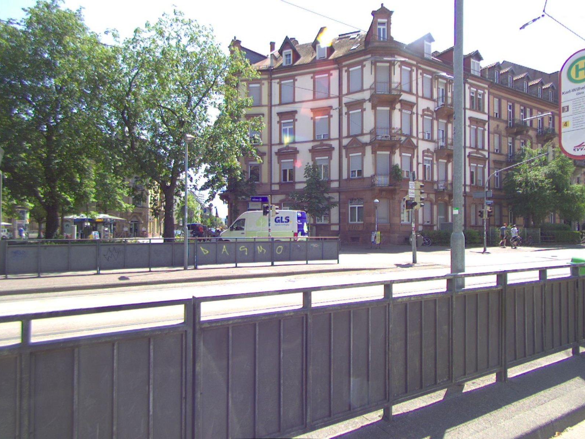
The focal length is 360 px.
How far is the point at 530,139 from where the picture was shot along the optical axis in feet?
140

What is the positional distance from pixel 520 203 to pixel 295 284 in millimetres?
33093

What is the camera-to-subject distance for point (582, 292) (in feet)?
13.9

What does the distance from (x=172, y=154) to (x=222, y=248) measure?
6.97 m

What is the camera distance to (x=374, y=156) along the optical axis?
3066 centimetres

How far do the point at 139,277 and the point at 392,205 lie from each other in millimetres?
24984

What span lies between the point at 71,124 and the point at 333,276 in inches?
512

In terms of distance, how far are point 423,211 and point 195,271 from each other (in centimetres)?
2732

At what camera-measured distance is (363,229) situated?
3059 centimetres

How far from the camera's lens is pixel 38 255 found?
30.7 feet

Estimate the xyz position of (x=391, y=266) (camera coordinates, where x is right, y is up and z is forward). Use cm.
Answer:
(358, -164, 1321)

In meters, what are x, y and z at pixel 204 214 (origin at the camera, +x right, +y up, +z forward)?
(-7.69, 0.42, 31.12)

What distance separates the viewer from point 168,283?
8.93 metres

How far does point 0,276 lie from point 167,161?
13714mm

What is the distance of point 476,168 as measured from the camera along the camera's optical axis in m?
37.1

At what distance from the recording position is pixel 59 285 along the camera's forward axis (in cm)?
807

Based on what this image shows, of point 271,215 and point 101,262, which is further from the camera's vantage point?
point 271,215

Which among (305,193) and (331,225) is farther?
(331,225)

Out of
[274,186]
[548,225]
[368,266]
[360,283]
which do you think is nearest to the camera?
[360,283]

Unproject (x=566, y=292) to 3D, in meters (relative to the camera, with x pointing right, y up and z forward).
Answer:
(2.98, -0.77, 4.04)

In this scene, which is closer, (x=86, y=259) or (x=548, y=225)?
(x=86, y=259)

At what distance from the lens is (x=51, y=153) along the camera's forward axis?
16.6 metres

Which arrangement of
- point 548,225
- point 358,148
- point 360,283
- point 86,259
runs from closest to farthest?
point 360,283, point 86,259, point 358,148, point 548,225
